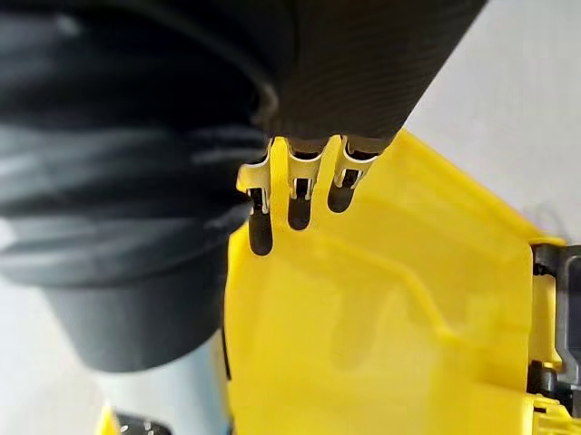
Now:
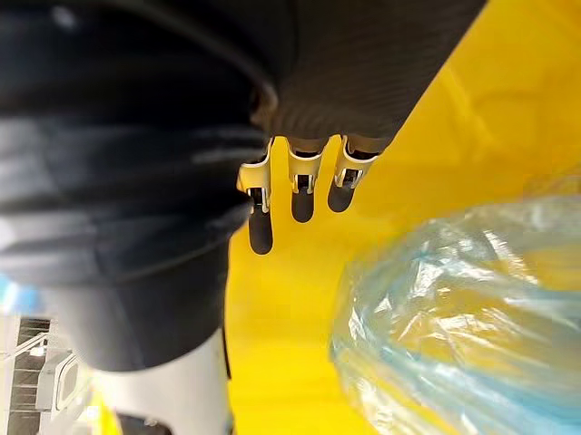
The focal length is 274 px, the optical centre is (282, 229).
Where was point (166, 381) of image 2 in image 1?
on the gripper
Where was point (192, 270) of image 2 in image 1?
on the gripper
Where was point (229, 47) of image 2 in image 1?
on the gripper
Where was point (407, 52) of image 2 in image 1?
on the gripper
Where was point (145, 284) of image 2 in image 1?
on the gripper
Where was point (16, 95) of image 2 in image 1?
on the gripper
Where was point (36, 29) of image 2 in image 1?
on the gripper
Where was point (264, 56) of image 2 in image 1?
on the gripper
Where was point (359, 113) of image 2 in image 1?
on the gripper
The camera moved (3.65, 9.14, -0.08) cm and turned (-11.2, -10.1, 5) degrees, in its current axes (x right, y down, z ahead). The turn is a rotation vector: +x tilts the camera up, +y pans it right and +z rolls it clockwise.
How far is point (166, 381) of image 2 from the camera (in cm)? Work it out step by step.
Match in image 1: it moves with the camera, so can't triangulate
Depth ~ 6.0 cm
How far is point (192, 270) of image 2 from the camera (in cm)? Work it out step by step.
Match in image 1: it moves with the camera, so can't triangulate
Depth ~ 5.6 cm
